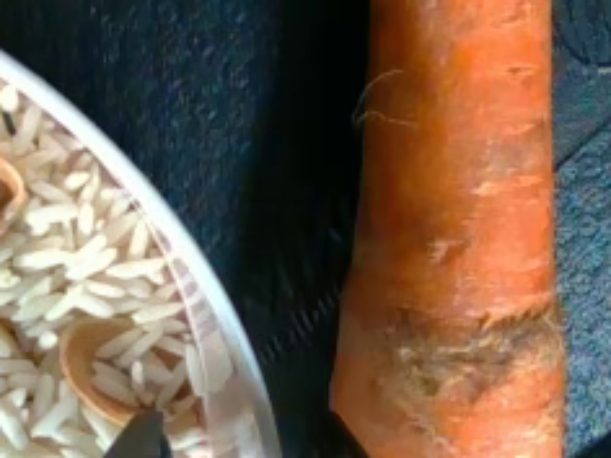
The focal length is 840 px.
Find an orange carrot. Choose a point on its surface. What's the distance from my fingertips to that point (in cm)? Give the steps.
Where the fingertips would meet: pixel (234, 454), depth: about 9.5 cm
Orange carrot: pixel (451, 324), depth: about 9.9 cm
Ahead = object depth - fingertip depth = 9.9 - 9.5 = 0.4 cm
Right of the fingertips: about 2.6 cm
Down from the fingertips: about -1.4 cm
Total distance = sqrt(ahead^2 + right^2 + down^2) = sqrt(0.4^2 + 2.6^2 + (-1.4)^2) = 3.0 cm
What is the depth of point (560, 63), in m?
0.120
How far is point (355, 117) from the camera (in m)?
0.119
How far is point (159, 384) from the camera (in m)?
0.099
